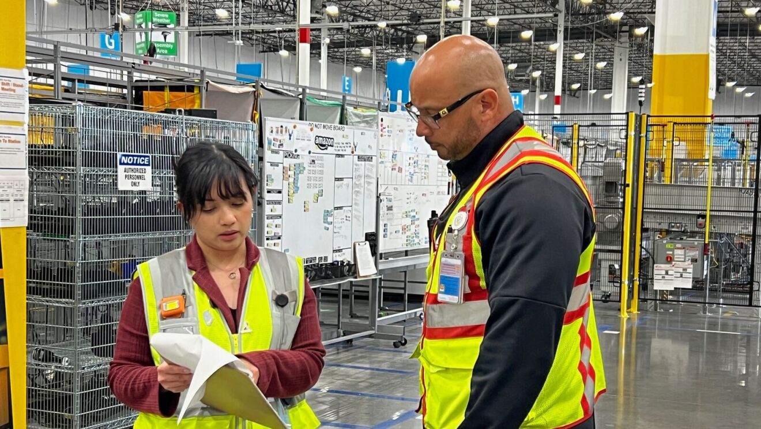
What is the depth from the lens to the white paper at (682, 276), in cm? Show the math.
Opposite edges: (683, 261), (683, 288)
True size across the view ≈ 34.1 cm
Size in pixels = 288 − 261 = 27 px
Focal length ≈ 740 px
Distance = focal length × true size / size in pixels = 740 × 34.1 / 27 = 934.6 cm
